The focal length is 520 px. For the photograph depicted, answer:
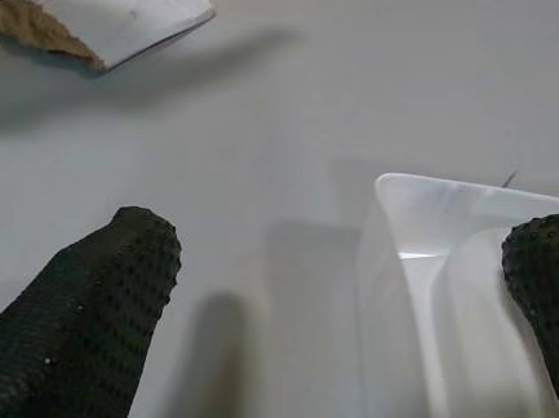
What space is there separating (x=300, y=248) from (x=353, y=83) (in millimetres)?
84

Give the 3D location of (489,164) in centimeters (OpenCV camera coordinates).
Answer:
(7.3, -1.6, 17.6)

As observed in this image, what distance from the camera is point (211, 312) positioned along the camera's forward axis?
0.13m

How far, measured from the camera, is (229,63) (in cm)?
20.2

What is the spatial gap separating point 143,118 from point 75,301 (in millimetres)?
121

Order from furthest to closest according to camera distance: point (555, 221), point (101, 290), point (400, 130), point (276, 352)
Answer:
point (400, 130)
point (276, 352)
point (555, 221)
point (101, 290)

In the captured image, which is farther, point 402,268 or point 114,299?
point 402,268

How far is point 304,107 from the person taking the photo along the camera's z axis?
186 millimetres

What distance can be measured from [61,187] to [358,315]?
0.09 meters

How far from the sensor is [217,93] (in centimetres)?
18.9

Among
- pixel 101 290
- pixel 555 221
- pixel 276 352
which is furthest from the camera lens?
pixel 276 352

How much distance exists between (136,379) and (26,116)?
125 millimetres

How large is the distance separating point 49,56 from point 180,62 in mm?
49

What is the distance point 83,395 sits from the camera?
66mm

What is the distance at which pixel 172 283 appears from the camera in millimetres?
102

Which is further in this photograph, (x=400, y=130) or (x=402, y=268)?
(x=400, y=130)

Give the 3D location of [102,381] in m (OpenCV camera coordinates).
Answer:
(-0.023, 0.023, 0.071)

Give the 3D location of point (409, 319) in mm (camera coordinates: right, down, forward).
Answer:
(28, 24, 112)

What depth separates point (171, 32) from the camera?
213 mm

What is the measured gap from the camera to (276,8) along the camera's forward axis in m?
0.24

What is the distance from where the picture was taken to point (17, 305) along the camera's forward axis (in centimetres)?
6.8

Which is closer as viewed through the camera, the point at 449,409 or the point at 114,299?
the point at 114,299
